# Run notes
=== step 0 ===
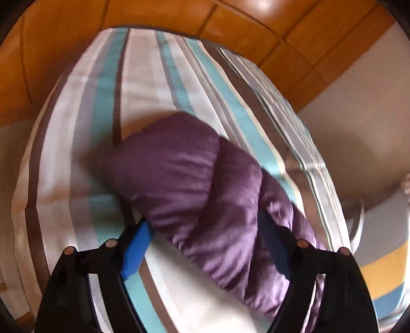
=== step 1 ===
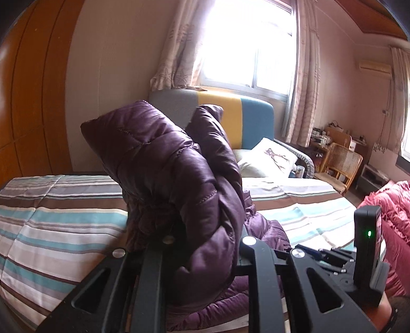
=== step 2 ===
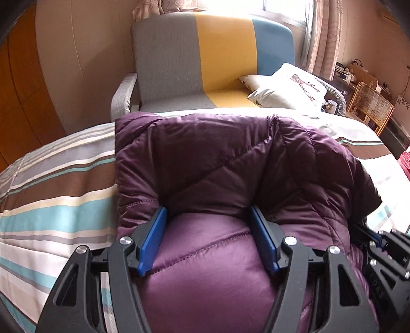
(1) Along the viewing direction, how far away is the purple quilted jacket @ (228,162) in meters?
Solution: Roughly 0.117 metres
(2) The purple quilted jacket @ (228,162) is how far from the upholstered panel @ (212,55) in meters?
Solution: Roughly 0.941 metres
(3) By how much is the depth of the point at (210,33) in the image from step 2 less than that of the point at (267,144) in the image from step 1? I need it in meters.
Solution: 0.410 metres
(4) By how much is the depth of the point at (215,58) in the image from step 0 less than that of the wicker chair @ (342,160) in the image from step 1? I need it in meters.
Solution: 0.944 metres
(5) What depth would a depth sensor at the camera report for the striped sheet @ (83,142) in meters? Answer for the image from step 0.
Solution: Roughly 0.094 metres
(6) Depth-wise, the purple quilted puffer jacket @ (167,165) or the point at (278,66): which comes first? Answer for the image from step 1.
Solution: The purple quilted puffer jacket @ (167,165)
